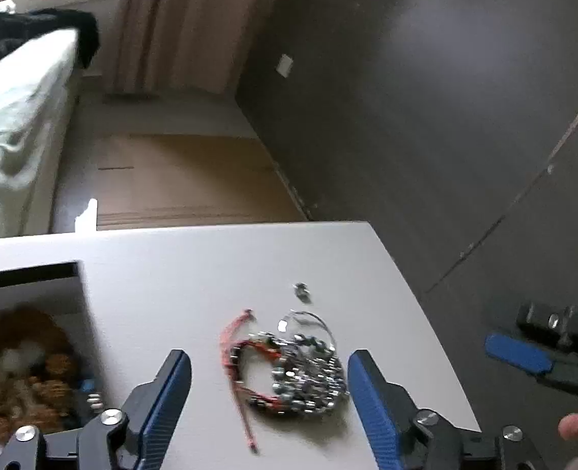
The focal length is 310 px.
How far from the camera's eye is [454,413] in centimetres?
24.0

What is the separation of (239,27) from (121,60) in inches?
21.88

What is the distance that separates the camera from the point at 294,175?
115.8cm

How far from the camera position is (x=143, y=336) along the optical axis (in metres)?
0.196

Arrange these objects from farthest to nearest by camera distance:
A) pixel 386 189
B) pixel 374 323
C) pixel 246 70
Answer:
1. pixel 246 70
2. pixel 386 189
3. pixel 374 323

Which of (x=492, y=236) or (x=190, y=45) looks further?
(x=190, y=45)

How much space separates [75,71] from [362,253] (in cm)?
114.4

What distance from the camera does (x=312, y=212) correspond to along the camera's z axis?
107.6 centimetres

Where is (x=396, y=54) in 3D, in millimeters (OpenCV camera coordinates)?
(297, -500, 721)

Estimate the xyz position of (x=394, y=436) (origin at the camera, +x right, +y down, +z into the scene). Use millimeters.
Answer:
(27, 47, 61)

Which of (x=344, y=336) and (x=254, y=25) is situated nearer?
(x=344, y=336)

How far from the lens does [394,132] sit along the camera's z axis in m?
0.761

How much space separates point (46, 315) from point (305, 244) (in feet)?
0.808

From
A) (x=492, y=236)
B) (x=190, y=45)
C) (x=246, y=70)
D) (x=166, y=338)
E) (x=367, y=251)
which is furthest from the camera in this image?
(x=246, y=70)

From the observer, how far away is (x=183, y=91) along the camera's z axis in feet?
4.640

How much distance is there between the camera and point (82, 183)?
0.839 metres

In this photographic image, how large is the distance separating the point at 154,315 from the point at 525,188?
0.642 m

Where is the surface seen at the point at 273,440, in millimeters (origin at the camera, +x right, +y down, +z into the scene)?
(-8, 138, 179)

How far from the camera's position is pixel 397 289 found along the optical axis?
0.327 m

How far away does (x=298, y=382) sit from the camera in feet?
0.666

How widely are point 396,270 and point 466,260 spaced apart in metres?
0.364

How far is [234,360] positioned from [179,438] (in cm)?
7.0

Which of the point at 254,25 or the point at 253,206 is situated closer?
the point at 253,206
